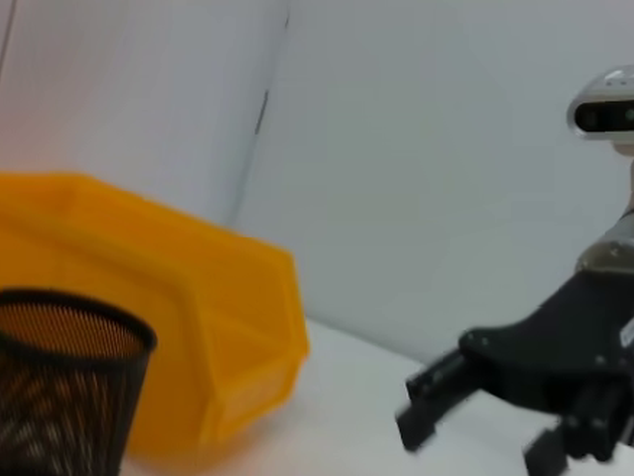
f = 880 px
Looking at the surface at 296,418 and the surface at 7,402, the camera sits closer to the surface at 7,402.
The surface at 410,125 appears at a camera distance of 883 mm.
Checking the surface at 414,31 against the surface at 135,198, the one with less depth is the surface at 135,198.
The distance from the camera to the surface at 458,455 comes out to 673 mm.
The picture puts the surface at 485,298 at a depth of 877 mm.
The distance from the surface at 296,418 to the surface at 414,31 is 420 mm.
Measured in 3D, the distance from the surface at 135,198 to the surface at 458,455 is 311 mm.
